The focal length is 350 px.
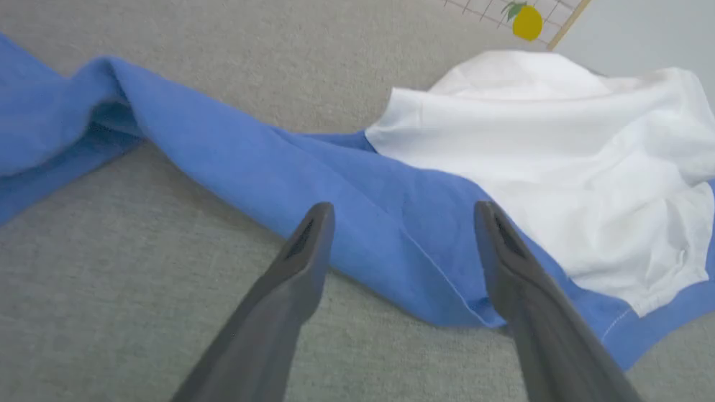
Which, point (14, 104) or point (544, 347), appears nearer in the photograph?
point (544, 347)

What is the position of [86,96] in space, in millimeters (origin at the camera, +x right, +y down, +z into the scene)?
(-113, -44, 153)

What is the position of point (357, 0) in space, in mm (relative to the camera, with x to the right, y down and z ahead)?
(0, -182, 314)

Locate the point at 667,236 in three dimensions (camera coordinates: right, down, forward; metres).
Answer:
(0.223, 0.026, 0.231)

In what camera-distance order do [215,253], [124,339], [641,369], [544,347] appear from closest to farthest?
[544,347]
[124,339]
[215,253]
[641,369]

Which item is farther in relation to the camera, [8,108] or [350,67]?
[350,67]

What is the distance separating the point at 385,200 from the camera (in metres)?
0.176

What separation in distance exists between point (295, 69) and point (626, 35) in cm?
117.0

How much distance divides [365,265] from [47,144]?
0.448ft

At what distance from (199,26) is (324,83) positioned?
94mm

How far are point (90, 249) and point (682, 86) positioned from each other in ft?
1.372

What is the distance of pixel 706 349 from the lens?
0.653 ft

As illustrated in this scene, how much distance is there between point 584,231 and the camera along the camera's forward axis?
203 millimetres

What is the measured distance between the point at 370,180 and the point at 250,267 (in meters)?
0.068

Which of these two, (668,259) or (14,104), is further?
(668,259)

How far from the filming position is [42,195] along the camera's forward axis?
0.155 m

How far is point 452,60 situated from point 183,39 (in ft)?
0.669

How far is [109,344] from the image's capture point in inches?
5.36

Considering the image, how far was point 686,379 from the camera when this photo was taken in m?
0.185

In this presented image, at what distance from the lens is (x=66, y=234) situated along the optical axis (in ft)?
0.495

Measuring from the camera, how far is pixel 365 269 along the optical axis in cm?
15.8

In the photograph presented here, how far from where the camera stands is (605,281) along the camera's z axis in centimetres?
19.9

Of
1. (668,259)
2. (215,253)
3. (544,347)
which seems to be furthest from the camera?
(668,259)
